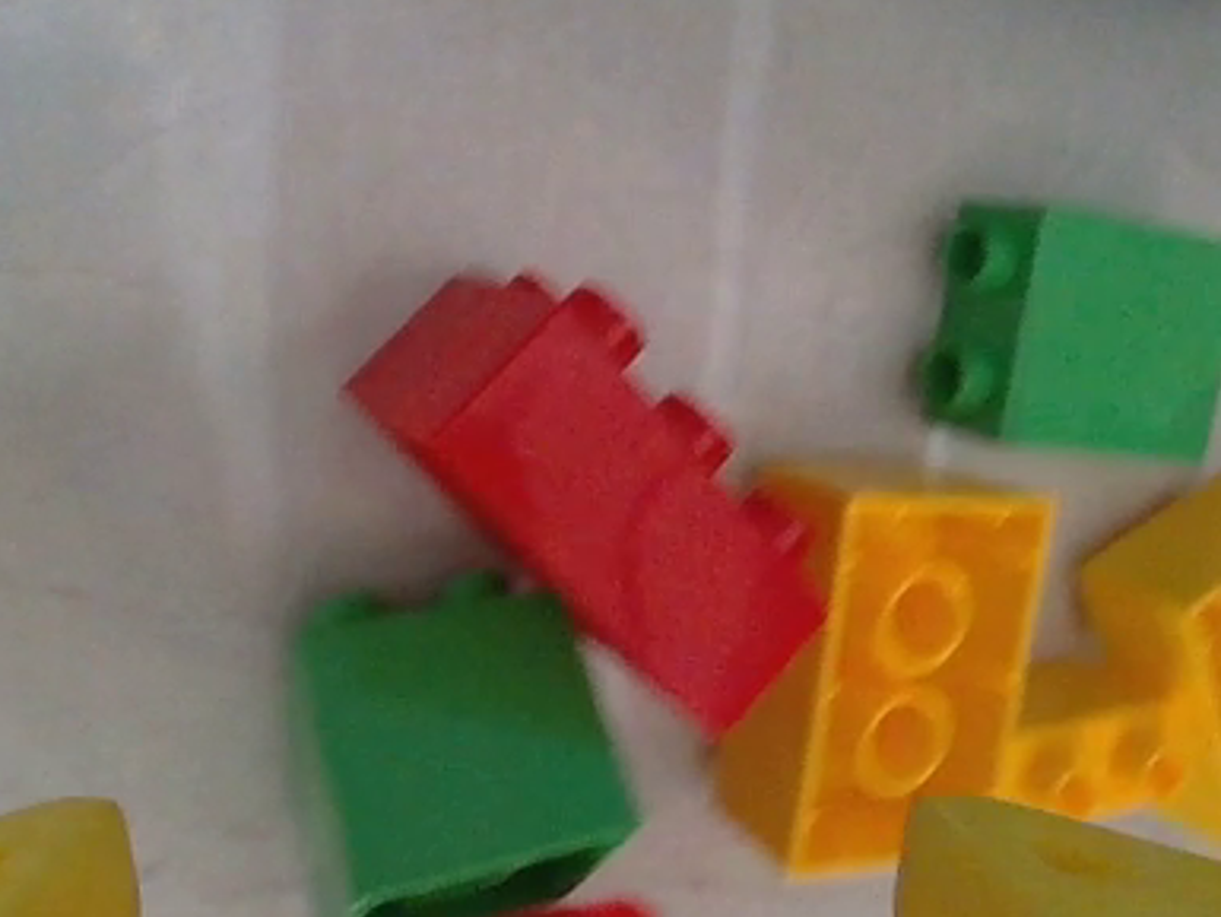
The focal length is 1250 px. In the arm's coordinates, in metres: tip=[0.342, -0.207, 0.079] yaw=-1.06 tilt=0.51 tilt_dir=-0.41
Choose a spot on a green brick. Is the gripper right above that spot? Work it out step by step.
Green brick: at (458, 756)
Where the gripper would land: (356, 684)
Error right in the image ~ 0.008 m
Error up in the image ~ -0.006 m
Image right, in the arm's axes = (cos(yaw), sin(yaw)) = (cos(-1.06), sin(-1.06)) = (0.489, -0.872)
Image up, in the arm's axes = (-sin(yaw), cos(yaw)) = (0.872, 0.489)
Move = error right * image right + error up * image up = 0.008 * (0.489, -0.872) + (-0.006) * (0.872, 0.489) = (-0.001, -0.010) m
New position = tip + move = (0.342, -0.207) + (-0.001, -0.010) = (0.341, -0.217) m
Distance to move = sqrt((-0.001)**2 + (-0.010)**2) = 0.010 m
Lined up (within 0.02 m)? 0.010 < 0.02, so yes
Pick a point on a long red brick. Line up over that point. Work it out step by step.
Long red brick: at (588, 496)
Where the gripper would land: (356, 684)
Error right in the image ~ 0.020 m
Error up in the image ~ 0.021 m
Image right, in the arm's axes = (cos(yaw), sin(yaw)) = (cos(-1.06), sin(-1.06)) = (0.489, -0.872)
Image up, in the arm's axes = (-sin(yaw), cos(yaw)) = (0.872, 0.489)
Move = error right * image right + error up * image up = 0.020 * (0.489, -0.872) + 0.021 * (0.872, 0.489) = (0.028, -0.007) m
New position = tip + move = (0.342, -0.207) + (0.028, -0.007) = (0.370, -0.214) m
Distance to move = sqrt(0.028**2 + (-0.007)**2) = 0.029 m
Lined up to begin with (within 0.02 m)? 0.029 >= 0.02, so no
